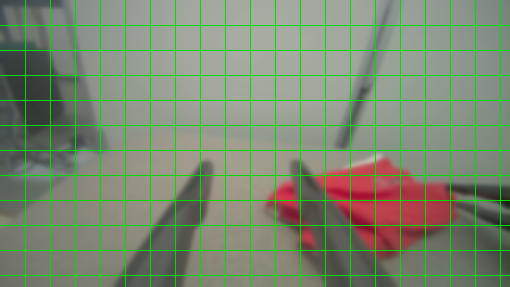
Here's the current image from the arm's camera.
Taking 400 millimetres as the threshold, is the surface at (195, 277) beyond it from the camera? no
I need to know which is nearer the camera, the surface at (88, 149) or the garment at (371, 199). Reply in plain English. The garment at (371, 199) is the nearer one.
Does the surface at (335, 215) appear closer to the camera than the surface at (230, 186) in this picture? yes
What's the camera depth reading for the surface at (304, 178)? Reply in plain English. The camera is 90 millimetres from the surface at (304, 178).
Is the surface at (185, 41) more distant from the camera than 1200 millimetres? no
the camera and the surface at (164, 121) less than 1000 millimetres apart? yes
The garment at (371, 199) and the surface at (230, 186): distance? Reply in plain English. About 201 millimetres.
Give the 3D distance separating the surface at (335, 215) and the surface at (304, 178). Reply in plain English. Approximately 23 millimetres.
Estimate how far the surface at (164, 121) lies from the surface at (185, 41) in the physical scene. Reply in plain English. Around 295 millimetres, point to point.
